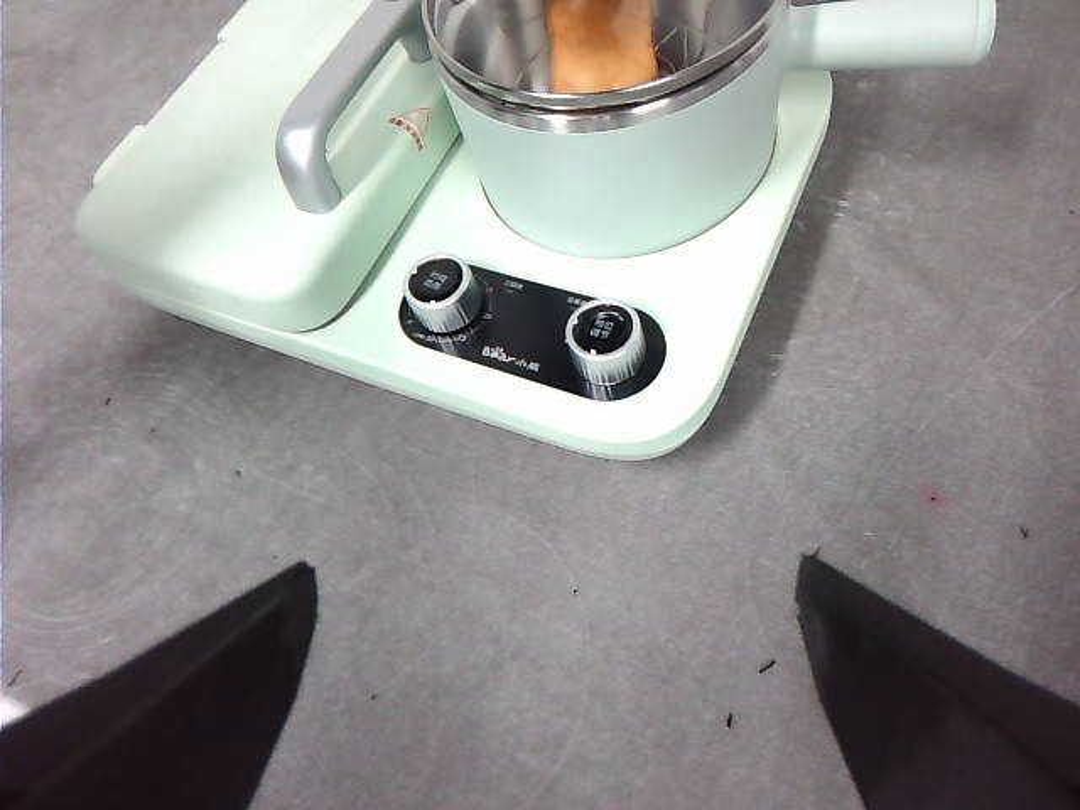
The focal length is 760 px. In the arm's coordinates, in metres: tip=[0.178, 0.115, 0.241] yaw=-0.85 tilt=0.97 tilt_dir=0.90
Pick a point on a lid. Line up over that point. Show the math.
Lid: at (490, 43)
Where the gripper would land: (690, 772)
Gap right in the image: about -0.051 m
Gap up in the image: about 0.286 m
Image right, in the arm's axes = (cos(yaw), sin(yaw)) = (cos(-0.85), sin(-0.85)) = (0.660, -0.751)
Image up, in the arm's axes = (-sin(yaw), cos(yaw)) = (0.751, 0.660)
Move = gap right * image right + gap up * image up = -0.051 * (0.660, -0.751) + 0.286 * (0.751, 0.660) = (0.181, 0.227) m
Target = tip + move = (0.178, 0.115) + (0.181, 0.227) = (0.359, 0.342) m
Distance to move = sqrt(0.181^2 + 0.227^2) = 0.290 m
Lined up already (within 0.02 m)? 0.290 >= 0.02, so no
